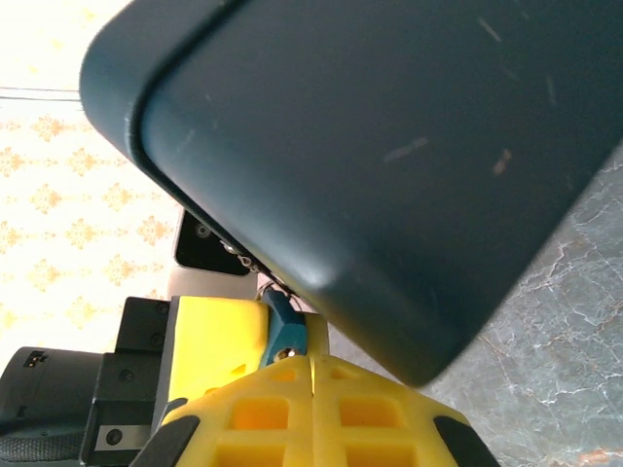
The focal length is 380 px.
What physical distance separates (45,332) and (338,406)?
765mm

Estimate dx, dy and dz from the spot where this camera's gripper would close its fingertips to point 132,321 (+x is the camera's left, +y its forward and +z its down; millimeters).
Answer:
(81, 74, 5)

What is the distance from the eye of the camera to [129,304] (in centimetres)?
17.0

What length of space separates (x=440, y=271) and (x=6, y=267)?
82.6 cm

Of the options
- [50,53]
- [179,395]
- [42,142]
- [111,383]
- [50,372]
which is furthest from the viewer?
[42,142]

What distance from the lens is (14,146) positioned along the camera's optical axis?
0.702m

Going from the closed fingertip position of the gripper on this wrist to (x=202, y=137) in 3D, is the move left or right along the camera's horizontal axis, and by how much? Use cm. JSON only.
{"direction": "left", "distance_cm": 1.7}

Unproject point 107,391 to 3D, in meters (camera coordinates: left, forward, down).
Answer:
(0.086, 0.155, 0.066)

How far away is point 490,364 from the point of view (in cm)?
26.1

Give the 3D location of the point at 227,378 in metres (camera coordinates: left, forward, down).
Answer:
(0.026, 0.113, 0.044)

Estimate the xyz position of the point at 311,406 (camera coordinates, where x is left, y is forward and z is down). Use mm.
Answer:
(1, 67, 31)

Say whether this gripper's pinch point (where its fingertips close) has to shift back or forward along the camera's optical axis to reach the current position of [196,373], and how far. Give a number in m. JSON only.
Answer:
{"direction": "forward", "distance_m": 0.023}

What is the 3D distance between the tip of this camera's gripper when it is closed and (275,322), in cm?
2.5

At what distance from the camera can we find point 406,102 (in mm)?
53

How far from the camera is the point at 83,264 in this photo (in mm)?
691

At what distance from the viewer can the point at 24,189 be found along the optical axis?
27.22 inches

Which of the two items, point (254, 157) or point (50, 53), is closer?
point (254, 157)

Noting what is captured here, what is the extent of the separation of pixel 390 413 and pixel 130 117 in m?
0.069

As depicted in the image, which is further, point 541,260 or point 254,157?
point 541,260

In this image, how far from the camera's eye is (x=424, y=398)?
0.231ft

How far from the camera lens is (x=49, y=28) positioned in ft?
1.878

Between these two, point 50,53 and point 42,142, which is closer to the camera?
point 50,53

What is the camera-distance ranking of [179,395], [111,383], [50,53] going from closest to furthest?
[179,395]
[111,383]
[50,53]

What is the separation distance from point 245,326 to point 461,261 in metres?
0.083

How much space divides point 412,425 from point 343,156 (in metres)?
0.045

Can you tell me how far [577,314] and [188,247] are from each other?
0.670 ft

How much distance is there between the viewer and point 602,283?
183 mm
